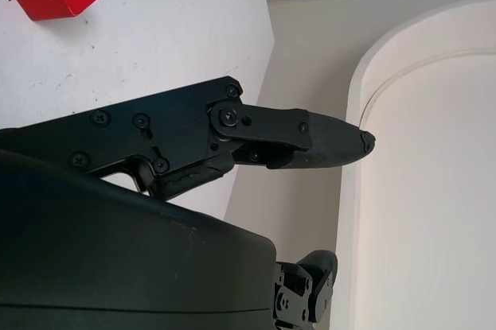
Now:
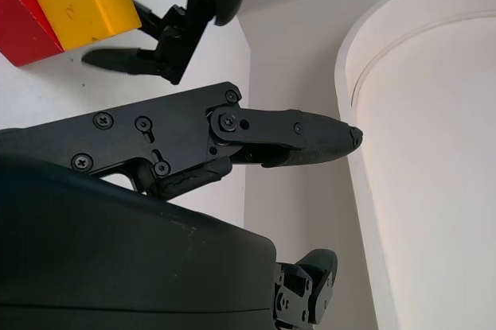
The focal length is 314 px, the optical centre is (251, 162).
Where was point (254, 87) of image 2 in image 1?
[269, 81]
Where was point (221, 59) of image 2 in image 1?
[243, 45]
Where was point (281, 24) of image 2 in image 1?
[313, 21]
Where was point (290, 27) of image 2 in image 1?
[321, 26]
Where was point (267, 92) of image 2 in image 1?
[282, 86]
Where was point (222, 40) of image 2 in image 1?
[248, 26]
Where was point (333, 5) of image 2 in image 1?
[368, 13]
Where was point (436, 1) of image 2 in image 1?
[469, 29]
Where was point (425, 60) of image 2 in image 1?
[443, 87]
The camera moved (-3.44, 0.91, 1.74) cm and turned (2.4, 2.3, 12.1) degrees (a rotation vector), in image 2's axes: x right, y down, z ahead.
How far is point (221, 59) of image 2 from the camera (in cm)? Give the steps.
Match in image 1: (243, 45)
Lens distortion: small
Without the rotation = (243, 45) rotated by (-2.4, -2.3, -12.1) degrees = (208, 65)
Parallax in x = 208 - 221 = -13 px
Pixels from centre = 208 - 251 = -43 px
Depth = (focal length × move right - pixels from centre × move ahead) / parallax = (314 × (-3.44) - (-43) × 1.74) / (-13) = (-1080.16 - (-74.82)) / (-13) = -1005.34 / (-13) = 77.3 cm
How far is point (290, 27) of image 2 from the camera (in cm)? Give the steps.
Match in image 1: (321, 26)
Lens distortion: small
Without the rotation = (321, 26) rotated by (-2.4, -2.3, -12.1) degrees = (279, 32)
Parallax in x = 279 - 290 = -11 px
Pixels from centre = 279 - 251 = 28 px
Depth = (focal length × move right - pixels from centre × move ahead) / parallax = (314 × (-3.44) - 28 × 1.74) / (-11) = (-1080.16 - 48.72) / (-11) = -1128.88 / (-11) = 102.6 cm
